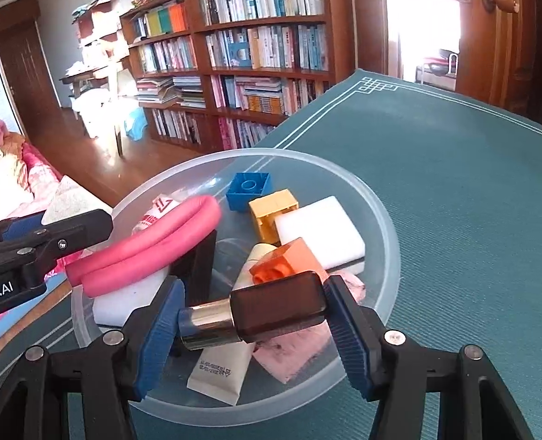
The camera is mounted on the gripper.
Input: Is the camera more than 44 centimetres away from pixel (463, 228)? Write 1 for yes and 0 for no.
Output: 0
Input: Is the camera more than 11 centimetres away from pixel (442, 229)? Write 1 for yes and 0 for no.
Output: 1
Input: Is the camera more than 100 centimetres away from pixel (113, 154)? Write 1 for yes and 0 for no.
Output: 1
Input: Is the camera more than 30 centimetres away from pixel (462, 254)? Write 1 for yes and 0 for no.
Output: 0
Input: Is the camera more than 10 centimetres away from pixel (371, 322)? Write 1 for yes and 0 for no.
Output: 0
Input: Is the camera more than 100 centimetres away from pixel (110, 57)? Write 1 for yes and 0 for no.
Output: 1
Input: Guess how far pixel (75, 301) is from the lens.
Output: 14.7 centimetres
